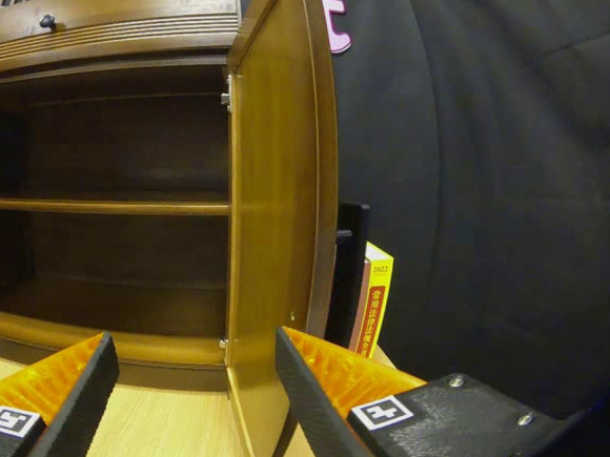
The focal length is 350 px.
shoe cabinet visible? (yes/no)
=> yes
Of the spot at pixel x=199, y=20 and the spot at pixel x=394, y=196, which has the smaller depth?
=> The spot at pixel x=199, y=20, by the look of it.
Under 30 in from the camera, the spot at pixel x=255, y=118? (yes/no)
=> yes
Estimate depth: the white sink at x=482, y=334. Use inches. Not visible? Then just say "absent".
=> absent
